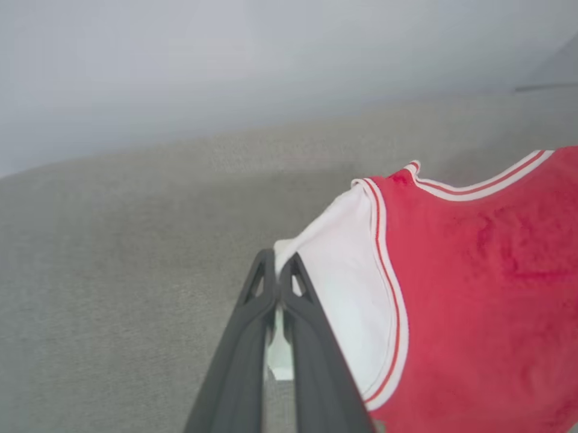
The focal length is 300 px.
Prompt: At what distance from the camera does the spot at pixel (185, 165) appear? Reply in plain English.
Response: Around 32.0 centimeters.

Prompt: Give the depth of the spot at pixel (169, 189) relative to the camera. Reply in plain English.
Response: I'd estimate 30.8 centimeters.

Prompt: What's the range from the camera to the spot at pixel (543, 297)? Reply in plain English.
Response: I'd say 26.5 centimeters.

Prompt: I want to know how far the spot at pixel (76, 271) is from the camera. Reply in plain English.
Response: Approximately 27.4 centimeters.

Prompt: Is the spot at pixel (87, 107) out past 20 centimeters from the camera? Answer yes or no.
Response: yes

Prompt: If I'm looking through this camera, how far away is the spot at pixel (164, 204)? Reply in plain English.
Response: Depth: 30.2 centimeters.

Prompt: Let me know the depth of the spot at pixel (137, 321). Reply in plain English.
Response: The spot at pixel (137, 321) sits about 26.4 centimeters away.

